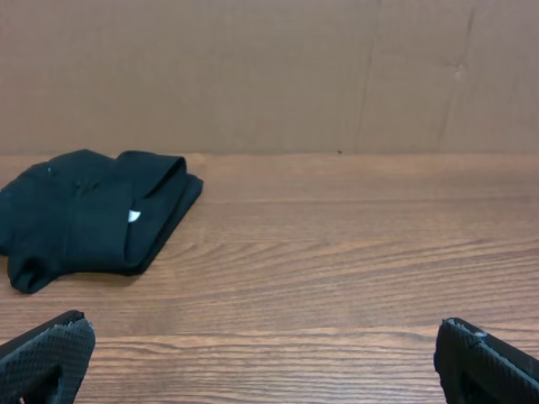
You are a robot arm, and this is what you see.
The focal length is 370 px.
Input: teleop check: sideways distance from claw to the black fabric at (51,222)?
A) left 212 millimeters B) right 212 millimeters
Output: A) left 212 millimeters
Input: Approach-axis distance from fingertips to the black fabric at (51,222), please.
A) 241 millimeters B) 128 millimeters C) 456 millimeters D) 863 millimeters
Output: A) 241 millimeters
